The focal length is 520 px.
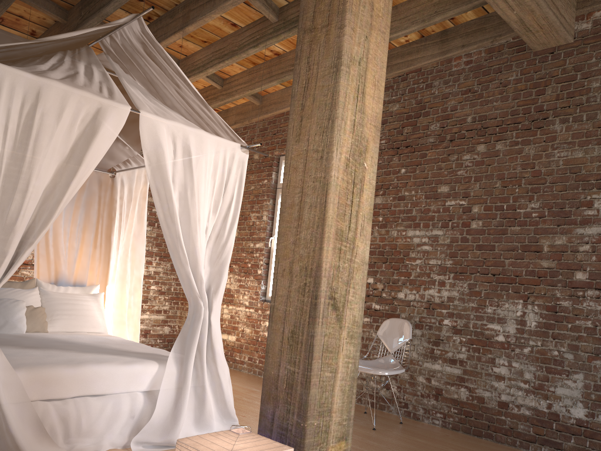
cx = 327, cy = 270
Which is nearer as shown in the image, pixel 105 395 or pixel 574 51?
pixel 105 395

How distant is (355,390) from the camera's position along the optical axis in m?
2.18

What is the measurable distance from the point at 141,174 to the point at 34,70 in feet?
6.69

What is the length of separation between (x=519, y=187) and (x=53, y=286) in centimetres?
432

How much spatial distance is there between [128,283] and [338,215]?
11.5 feet

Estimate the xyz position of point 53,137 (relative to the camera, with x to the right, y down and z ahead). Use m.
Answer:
(-1.49, -0.73, 2.83)

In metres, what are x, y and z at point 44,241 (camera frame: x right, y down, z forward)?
(-2.68, -0.28, 4.92)

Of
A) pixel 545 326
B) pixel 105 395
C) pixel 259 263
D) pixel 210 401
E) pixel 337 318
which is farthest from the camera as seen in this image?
pixel 259 263

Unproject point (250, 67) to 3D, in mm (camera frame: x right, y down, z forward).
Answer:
(-851, -2249, 5735)

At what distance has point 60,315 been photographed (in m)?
4.72

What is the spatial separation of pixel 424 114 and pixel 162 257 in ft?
13.7

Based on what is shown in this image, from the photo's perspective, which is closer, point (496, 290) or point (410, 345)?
point (496, 290)

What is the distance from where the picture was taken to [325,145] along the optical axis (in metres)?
2.05

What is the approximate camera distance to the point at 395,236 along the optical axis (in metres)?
4.99

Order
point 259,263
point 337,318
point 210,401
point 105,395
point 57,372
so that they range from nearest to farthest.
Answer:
1. point 337,318
2. point 57,372
3. point 105,395
4. point 210,401
5. point 259,263

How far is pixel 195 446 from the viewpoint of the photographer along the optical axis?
73.3 inches

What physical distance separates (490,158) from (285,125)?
2.76 m

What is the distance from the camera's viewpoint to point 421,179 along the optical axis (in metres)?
4.86

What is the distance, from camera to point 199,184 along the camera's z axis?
351 centimetres

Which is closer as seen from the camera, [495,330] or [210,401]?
[210,401]

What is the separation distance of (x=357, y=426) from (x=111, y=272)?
3011 millimetres

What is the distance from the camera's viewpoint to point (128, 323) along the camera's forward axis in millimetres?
4931

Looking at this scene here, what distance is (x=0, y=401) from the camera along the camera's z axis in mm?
2661
